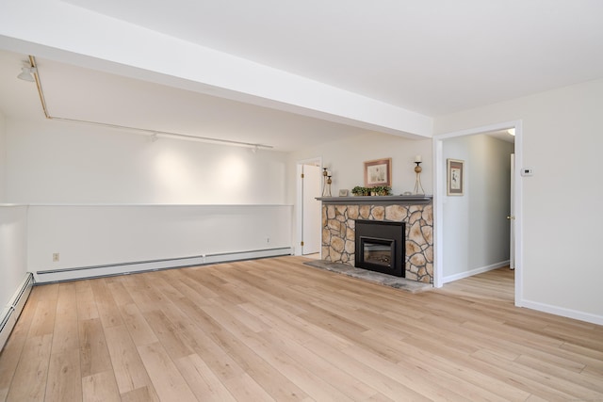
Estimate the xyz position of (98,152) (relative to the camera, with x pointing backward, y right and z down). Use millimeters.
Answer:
(-4898, -3210, -760)

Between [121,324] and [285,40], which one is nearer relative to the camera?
[285,40]

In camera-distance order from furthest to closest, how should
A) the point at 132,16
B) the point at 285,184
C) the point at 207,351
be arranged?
the point at 285,184
the point at 207,351
the point at 132,16

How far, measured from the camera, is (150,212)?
533 centimetres

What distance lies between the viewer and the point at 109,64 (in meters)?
2.04

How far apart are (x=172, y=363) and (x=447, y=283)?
3.75m

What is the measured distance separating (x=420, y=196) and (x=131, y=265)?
4.66m

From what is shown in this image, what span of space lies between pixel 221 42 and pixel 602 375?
3548mm

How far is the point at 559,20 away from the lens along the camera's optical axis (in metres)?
2.03

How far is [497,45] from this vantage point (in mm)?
2361

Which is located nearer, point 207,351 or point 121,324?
point 207,351

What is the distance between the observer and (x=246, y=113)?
4020 millimetres

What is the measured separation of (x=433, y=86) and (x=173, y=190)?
176 inches

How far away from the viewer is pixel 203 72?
2395 mm

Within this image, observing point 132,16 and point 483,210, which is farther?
point 483,210

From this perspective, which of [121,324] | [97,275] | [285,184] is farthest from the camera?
[285,184]

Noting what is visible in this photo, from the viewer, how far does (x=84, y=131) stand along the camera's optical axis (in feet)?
15.7

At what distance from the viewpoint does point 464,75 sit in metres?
2.92

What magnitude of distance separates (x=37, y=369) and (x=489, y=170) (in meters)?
6.20

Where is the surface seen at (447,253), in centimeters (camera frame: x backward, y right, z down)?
(-453, 213, 77)

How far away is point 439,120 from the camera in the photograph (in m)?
4.27

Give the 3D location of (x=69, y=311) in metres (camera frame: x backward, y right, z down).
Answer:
(-3.32, -2.49, 1.18)

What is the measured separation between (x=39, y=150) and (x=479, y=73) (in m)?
5.70
